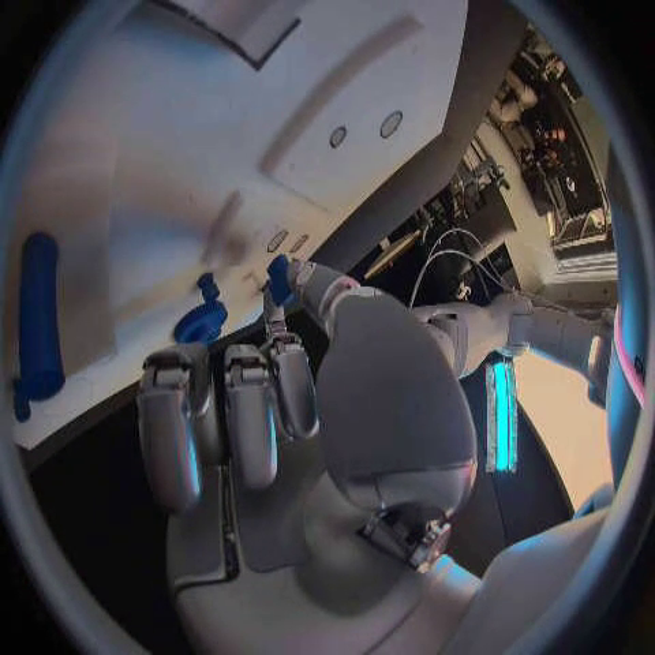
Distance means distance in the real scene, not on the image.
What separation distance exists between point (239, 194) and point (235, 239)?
32 mm

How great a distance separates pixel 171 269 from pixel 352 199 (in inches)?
6.95

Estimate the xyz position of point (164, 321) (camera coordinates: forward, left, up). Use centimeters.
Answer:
(12.4, 13.5, 0.4)

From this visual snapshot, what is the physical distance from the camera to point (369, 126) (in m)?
0.09

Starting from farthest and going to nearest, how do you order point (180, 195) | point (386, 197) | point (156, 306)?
1. point (386, 197)
2. point (156, 306)
3. point (180, 195)

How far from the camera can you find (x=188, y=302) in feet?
0.44

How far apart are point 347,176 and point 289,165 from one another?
0.213ft

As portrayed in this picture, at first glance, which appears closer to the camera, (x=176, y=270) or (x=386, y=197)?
(x=176, y=270)

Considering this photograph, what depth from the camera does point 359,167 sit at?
131mm

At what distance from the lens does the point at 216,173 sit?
2.65 inches

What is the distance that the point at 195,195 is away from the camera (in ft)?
0.22

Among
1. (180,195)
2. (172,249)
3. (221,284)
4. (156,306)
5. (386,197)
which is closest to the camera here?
(180,195)

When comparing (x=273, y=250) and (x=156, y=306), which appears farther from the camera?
(x=273, y=250)

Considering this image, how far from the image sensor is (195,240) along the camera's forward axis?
0.09 metres

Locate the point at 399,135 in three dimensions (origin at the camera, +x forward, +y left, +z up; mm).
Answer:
(115, -65, 131)

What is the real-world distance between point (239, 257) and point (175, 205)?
0.233ft

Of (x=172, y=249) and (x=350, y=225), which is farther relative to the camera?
(x=350, y=225)

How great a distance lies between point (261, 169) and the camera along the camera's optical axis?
0.278ft

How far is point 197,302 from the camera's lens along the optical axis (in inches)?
5.72

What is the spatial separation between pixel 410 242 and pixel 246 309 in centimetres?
152.4

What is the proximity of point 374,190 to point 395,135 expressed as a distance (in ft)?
0.25

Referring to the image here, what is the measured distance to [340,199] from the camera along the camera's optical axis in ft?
0.54

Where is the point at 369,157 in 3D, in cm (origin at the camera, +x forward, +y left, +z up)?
(12.6, -3.9, 11.4)
